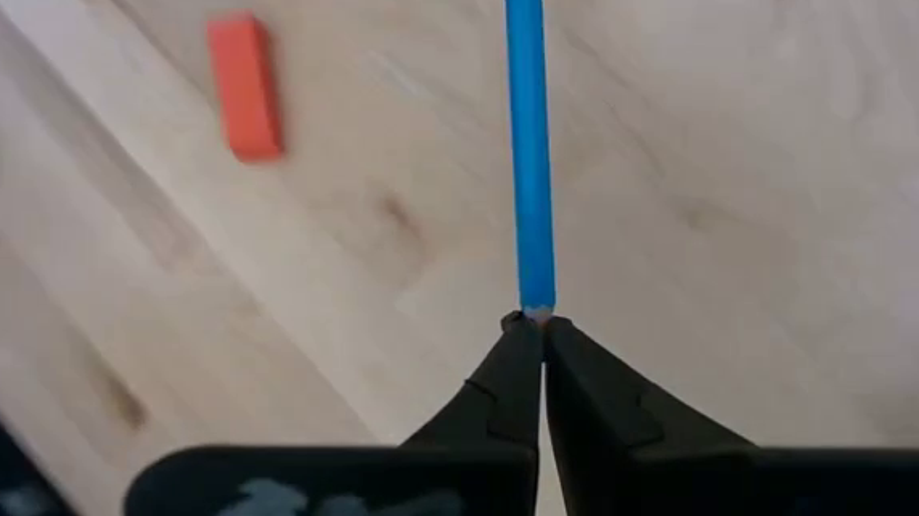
Prompt: Which is nearer to us in this shot, the blue pen at <524, 2> or the orange-red eraser at <238, 36>?
Response: blue pen

Prompt: real length of the orange-red eraser at <238, 36>? (Unit: inches) Just the number.
Response: 2.0

Prompt: The orange-red eraser at <238, 36> — how wide is it in reality? (Unit: inches) Just the number.
Response: 0.8

